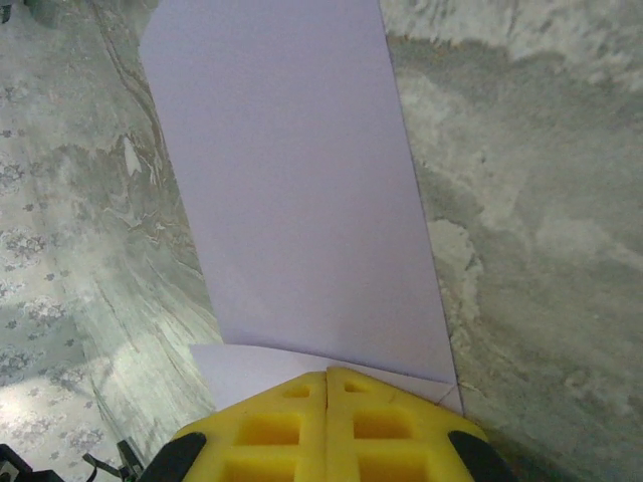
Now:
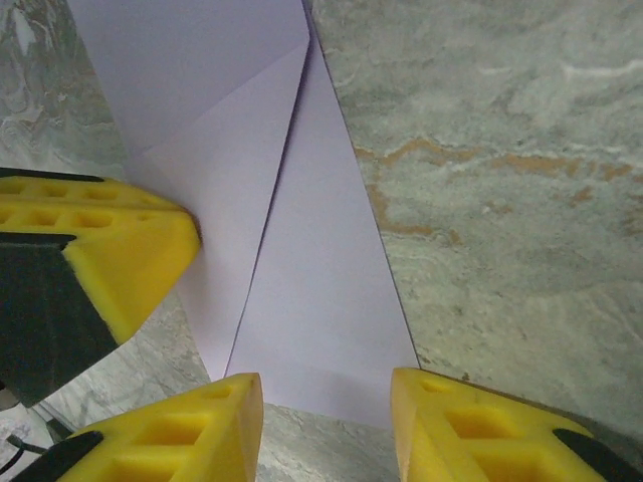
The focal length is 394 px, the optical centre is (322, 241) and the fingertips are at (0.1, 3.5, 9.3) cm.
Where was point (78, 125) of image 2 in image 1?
[173, 256]
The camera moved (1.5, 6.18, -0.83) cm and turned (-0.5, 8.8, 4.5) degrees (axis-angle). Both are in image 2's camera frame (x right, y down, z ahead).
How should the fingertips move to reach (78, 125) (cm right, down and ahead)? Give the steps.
In image 1: (173, 256)
Lens distortion: small
Corrected for the turn = (173, 256) rotated by (0.5, -8.8, -4.5) degrees = (101, 269)
Disparity in y = 269 − 125 = 144 px
Pixels from centre = 269 − 241 = 28 px
Depth = (focal length × move down − pixels from centre × move ahead) ÷ disparity = (394 × 6.18 − 28 × (-0.83)) ÷ 144 = (2434.92 − (-23.24)) ÷ 144 = 2458.16 ÷ 144 = 17.1 cm
Right of the camera ≈ -10.8 cm
Down from the camera ≈ -5.1 cm
Offset = (right, down, depth) − fingertips = (-10.8, -5.1, 17.1) − (0.1, 3.5, 9.3) = (-10.9, -8.6, 7.8) cm
Is that point where the fingertips would close? no
